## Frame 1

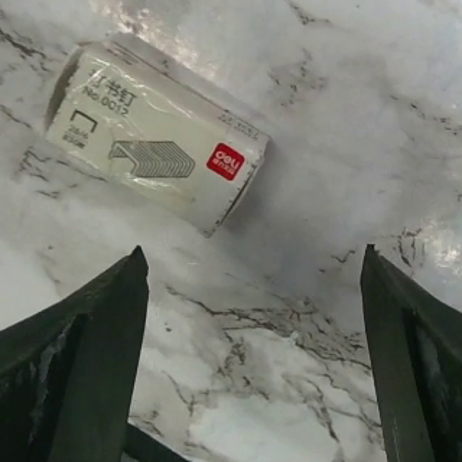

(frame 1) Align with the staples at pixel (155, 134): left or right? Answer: left
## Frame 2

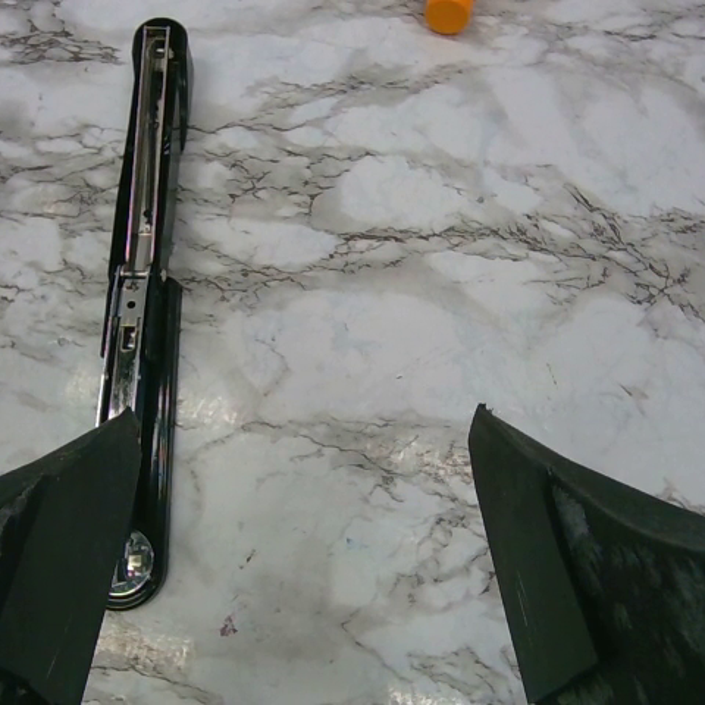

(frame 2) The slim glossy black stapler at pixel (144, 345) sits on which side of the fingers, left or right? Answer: left
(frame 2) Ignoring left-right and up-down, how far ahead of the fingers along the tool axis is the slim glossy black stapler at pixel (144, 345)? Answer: 88 millimeters
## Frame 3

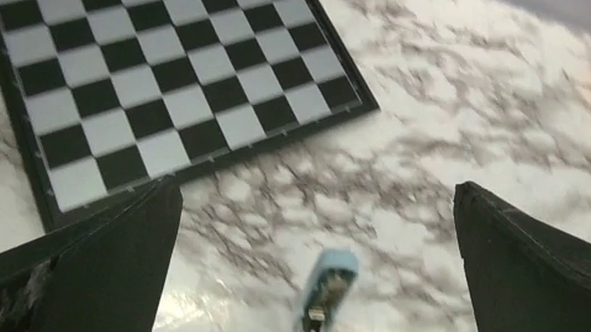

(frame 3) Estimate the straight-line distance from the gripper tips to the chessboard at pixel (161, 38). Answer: 374 millimeters
